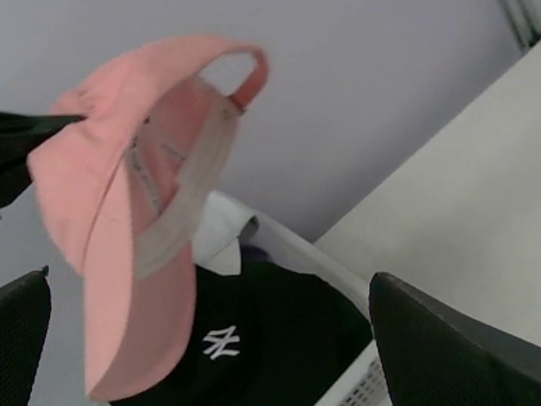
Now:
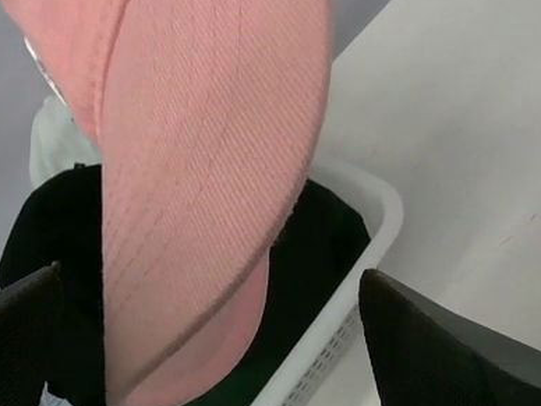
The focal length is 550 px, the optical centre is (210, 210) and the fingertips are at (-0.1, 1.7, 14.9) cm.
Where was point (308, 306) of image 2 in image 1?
[314, 390]
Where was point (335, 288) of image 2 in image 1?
[338, 377]
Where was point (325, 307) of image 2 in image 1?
[328, 391]
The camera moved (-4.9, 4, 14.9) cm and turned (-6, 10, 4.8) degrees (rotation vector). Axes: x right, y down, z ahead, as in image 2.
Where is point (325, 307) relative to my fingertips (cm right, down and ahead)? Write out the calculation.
In image 1: (328, 391)
Lens distortion: small
Without the rotation = (328, 391) rotated by (6, -10, -4.8) degrees = (240, 320)
Disparity in x = 240 - 325 = -85 px
Pixels from centre = 240 - 210 = 30 px
Depth = (focal length * move right - pixels from centre * move ahead) / disparity = (550 * (-4.9) - 30 * 14.9) / (-85) = (-2695 - 447) / (-85) = -3142 / (-85) = 37.0 cm
Right of the camera = (x - centre x) * depth / focal length = (325 - 210) * 37.0 / 550 = 7.7 cm
Down from the camera = (y - centre y) * depth / focal length = (307 - 210) * 37.0 / 550 = 6.5 cm
Offset = (right, down, depth) - fingertips = (7.7, 6.5, 37.0) - (-0.1, 1.7, 14.9) = (7.8, 4.8, 22.1) cm
Between the fingers? no
